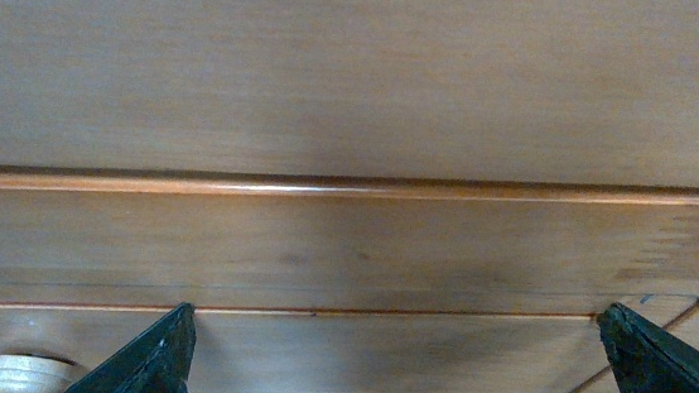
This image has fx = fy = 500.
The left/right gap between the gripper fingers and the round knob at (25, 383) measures 0.083 meters left.
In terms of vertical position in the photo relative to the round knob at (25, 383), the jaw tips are further up.
